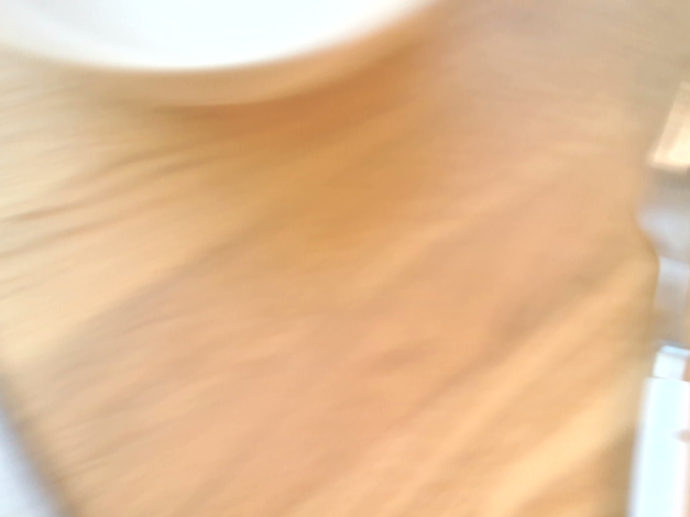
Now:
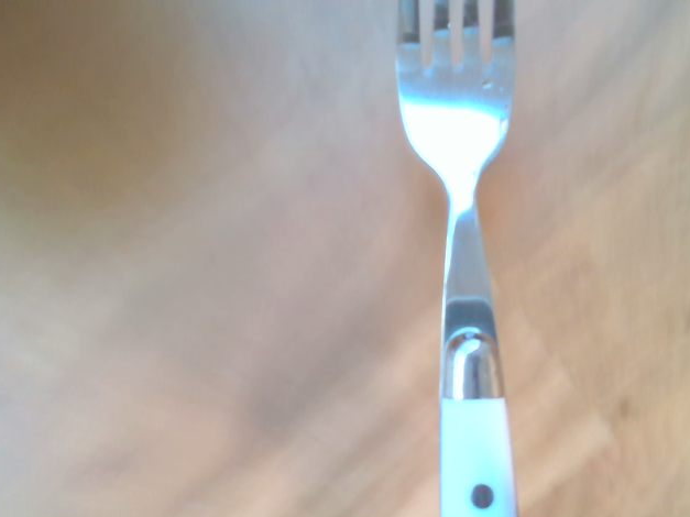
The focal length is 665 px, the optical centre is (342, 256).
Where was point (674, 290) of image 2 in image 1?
out of view
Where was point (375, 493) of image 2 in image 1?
[562, 383]
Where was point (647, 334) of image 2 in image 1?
out of view
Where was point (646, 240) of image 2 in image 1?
out of view
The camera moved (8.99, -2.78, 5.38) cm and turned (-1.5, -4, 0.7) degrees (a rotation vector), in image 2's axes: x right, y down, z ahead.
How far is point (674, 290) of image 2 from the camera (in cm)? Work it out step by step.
In image 1: out of view, so can't triangulate
Depth ≈ 19.5 cm
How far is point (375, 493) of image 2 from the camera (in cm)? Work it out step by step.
In image 1: (562, 383)
Lens distortion: small
Corrected for the turn = (562, 383) rotated by (1.5, 4, -0.7) degrees = (615, 365)
Parallax in x = 615 - 375 = 240 px
Pixels from centre = 615 - 342 = 273 px
Depth = (focal length * move right - pixels from centre * move ahead) / parallax = (665 * 8.99 - 273 * 5.38) / 240 = (5978.35 - 1468.74) / 240 = 4509.61 / 240 = 18.8 cm
